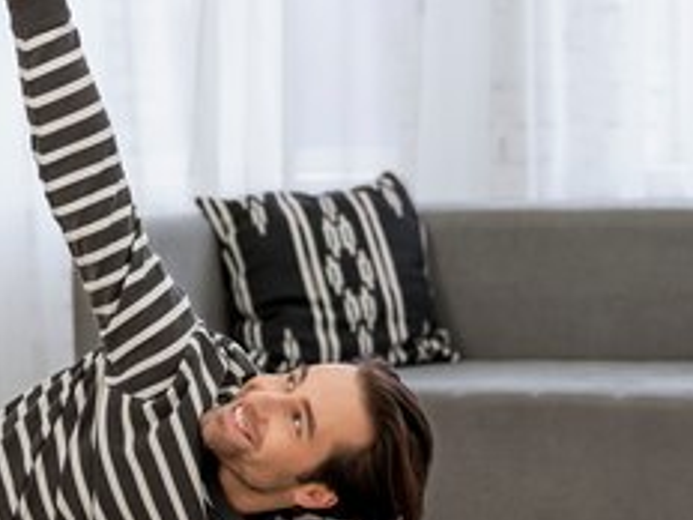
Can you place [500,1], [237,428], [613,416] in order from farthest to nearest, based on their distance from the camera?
[500,1], [613,416], [237,428]

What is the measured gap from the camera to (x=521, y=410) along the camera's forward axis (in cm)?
450

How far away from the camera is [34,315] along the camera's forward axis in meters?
5.90

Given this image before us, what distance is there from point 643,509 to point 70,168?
174 centimetres

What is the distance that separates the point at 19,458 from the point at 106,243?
0.98 ft

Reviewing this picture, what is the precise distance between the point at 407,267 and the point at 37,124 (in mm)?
2102

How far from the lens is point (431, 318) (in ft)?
16.4

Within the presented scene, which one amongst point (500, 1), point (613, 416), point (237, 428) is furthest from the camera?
point (500, 1)

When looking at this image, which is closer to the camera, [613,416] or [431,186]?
[613,416]

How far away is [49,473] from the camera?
307 centimetres

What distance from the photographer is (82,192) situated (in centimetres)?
296

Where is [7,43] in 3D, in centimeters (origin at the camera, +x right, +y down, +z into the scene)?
(-72, -46, 596)

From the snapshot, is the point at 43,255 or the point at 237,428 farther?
the point at 43,255

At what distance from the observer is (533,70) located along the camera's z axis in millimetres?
5377

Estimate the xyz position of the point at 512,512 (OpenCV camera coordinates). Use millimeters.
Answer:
(268, 408, 4518)

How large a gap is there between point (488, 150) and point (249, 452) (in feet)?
8.55

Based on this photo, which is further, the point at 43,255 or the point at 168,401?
the point at 43,255

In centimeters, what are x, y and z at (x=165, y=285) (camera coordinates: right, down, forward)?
(-20, 3, 305)

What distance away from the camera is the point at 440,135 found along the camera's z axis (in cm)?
546

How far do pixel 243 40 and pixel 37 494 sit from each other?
2676 millimetres

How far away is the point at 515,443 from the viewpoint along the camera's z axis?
14.8 feet

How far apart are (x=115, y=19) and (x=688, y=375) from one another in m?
1.70

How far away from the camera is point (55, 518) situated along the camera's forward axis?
3068 millimetres
